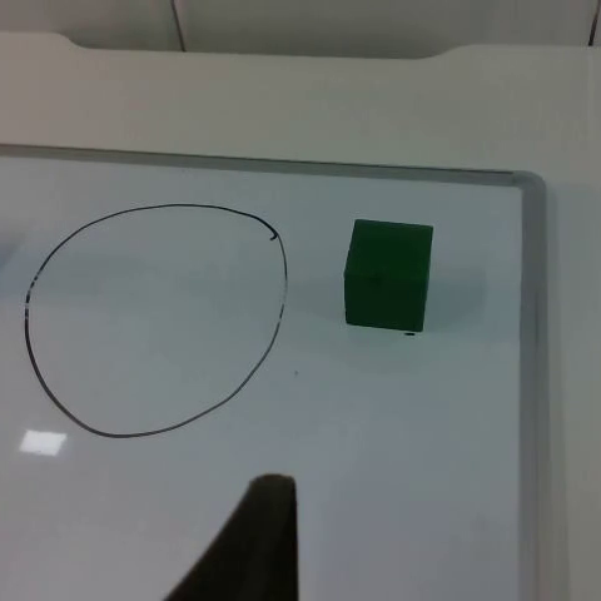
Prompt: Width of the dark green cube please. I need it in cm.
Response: About 5.0 cm.

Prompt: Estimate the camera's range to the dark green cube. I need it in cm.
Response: Depth: 45.1 cm.

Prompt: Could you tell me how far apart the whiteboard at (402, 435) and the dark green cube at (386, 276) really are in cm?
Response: approx 9.4 cm

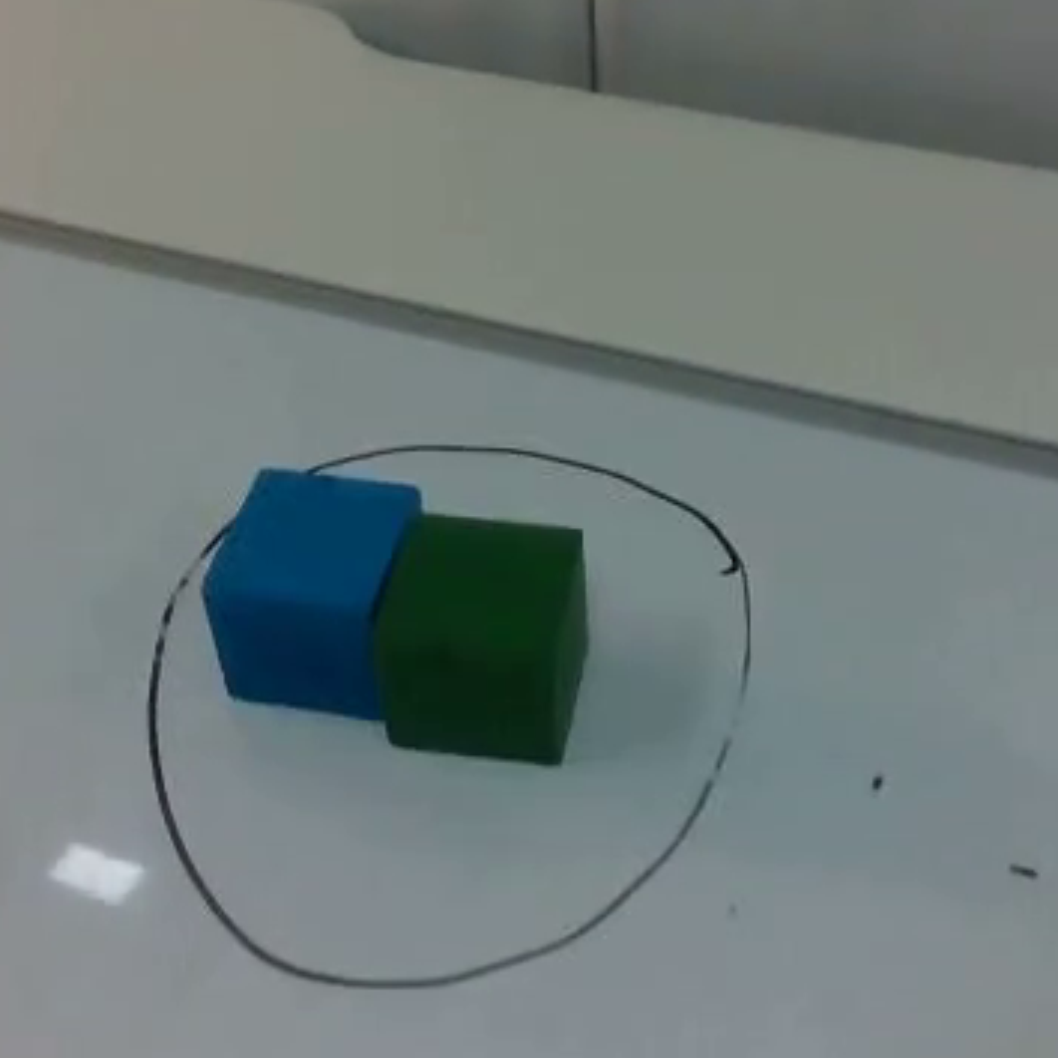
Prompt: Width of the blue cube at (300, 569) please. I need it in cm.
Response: About 4.8 cm.

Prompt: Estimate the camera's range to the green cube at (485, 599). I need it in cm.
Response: Depth: 48.7 cm.

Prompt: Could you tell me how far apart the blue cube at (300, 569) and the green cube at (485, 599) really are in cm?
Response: approx 5.4 cm

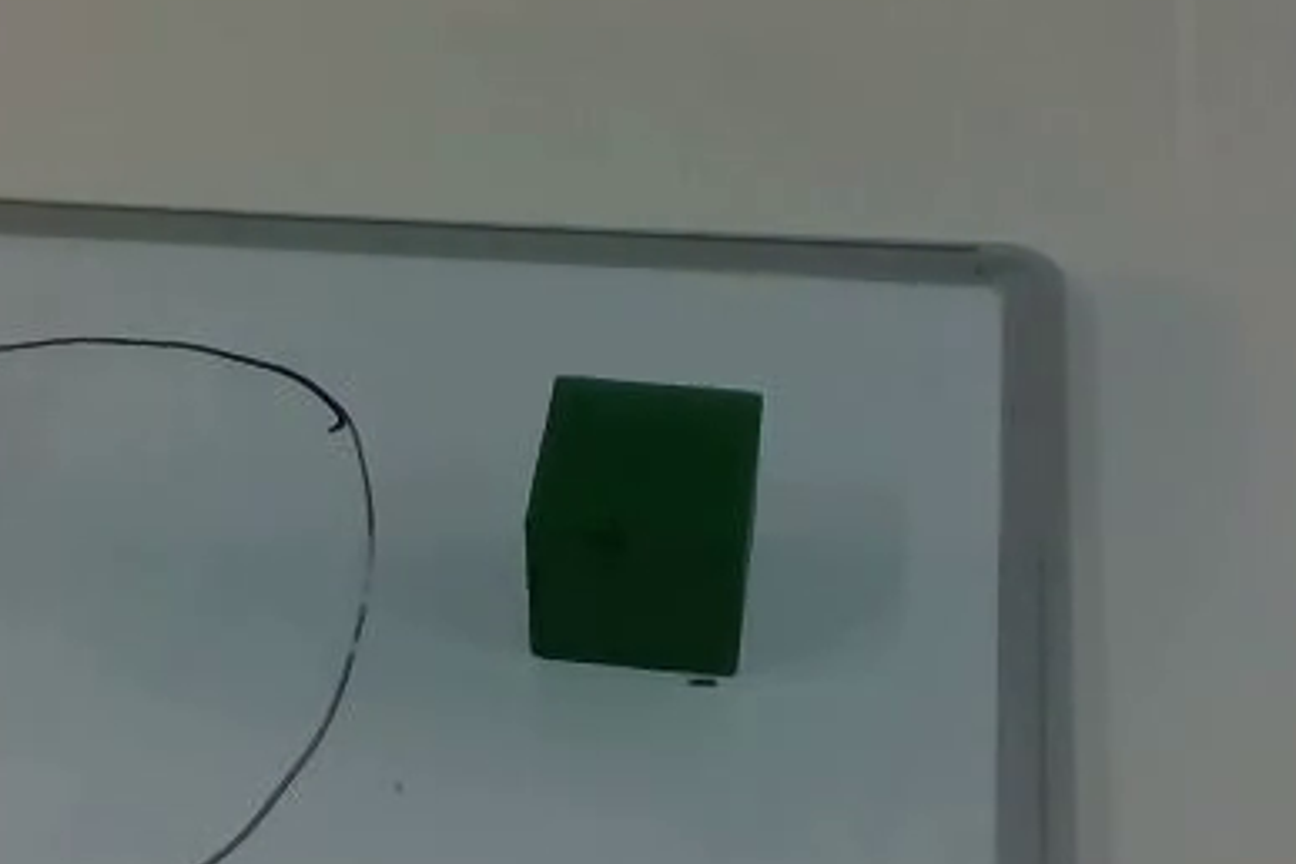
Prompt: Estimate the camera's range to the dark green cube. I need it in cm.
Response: Depth: 45.2 cm.

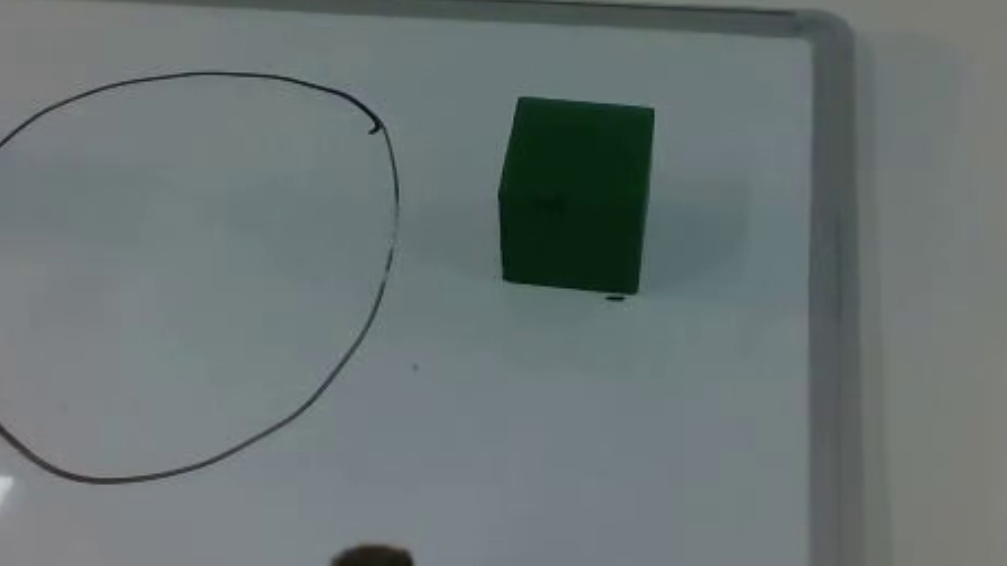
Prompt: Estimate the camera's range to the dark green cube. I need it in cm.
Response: Depth: 45.1 cm.

